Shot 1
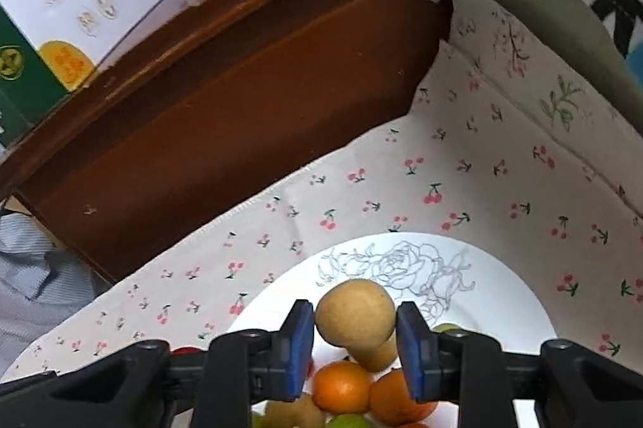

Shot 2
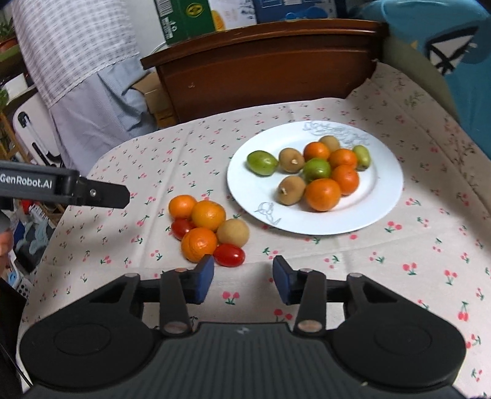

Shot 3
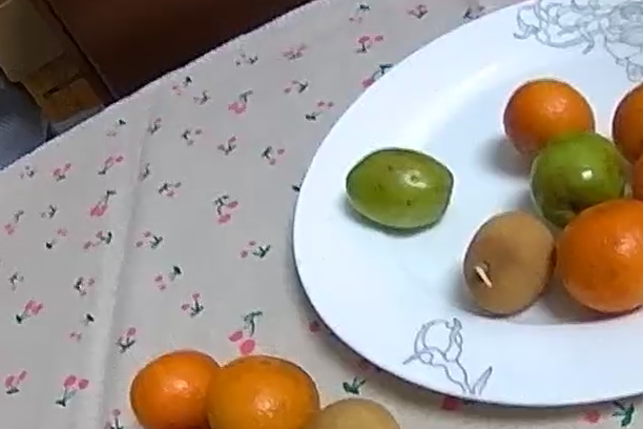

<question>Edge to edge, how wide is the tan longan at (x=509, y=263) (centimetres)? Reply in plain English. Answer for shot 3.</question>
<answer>Roughly 2.6 cm.</answer>
